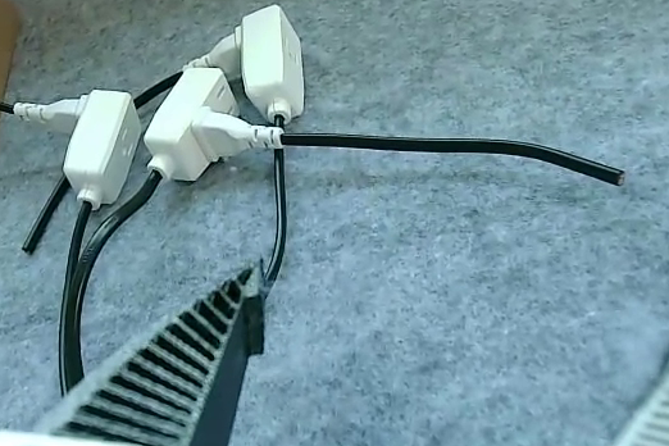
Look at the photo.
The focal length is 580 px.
- Is the plug near (101, 148) small enough across to fit a 1.7 centimetres opening?
- No
- wondering how long the plug near (101, 148) is
Tell me briefly.
- 5.3 centimetres, roughly.
